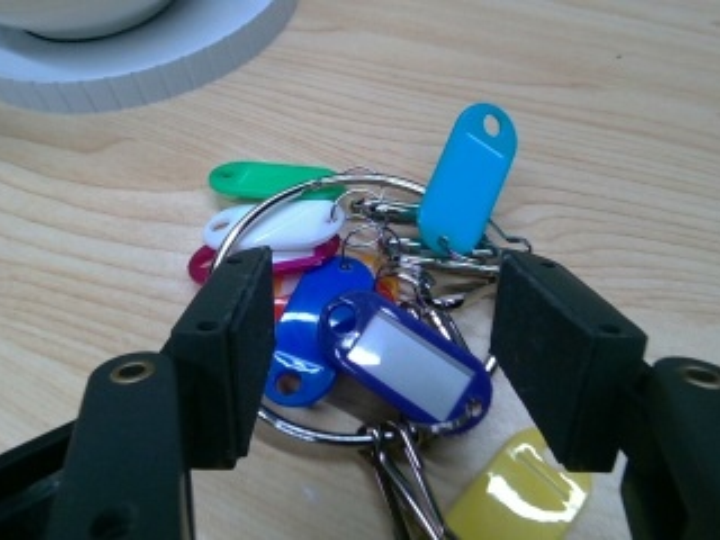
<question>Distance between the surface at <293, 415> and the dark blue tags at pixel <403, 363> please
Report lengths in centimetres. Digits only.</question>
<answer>3.4</answer>
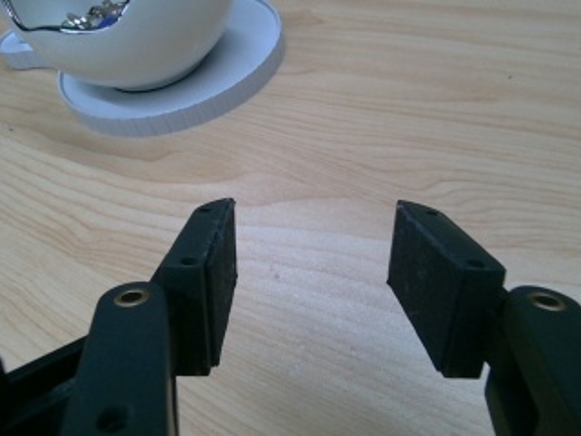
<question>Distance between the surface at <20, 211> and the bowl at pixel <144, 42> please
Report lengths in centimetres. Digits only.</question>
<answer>12.2</answer>
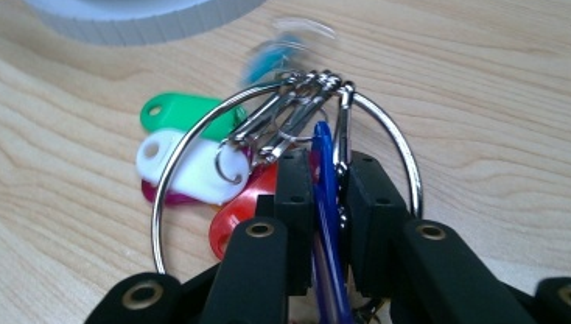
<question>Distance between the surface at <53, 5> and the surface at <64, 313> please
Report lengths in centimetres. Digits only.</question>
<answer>14.9</answer>
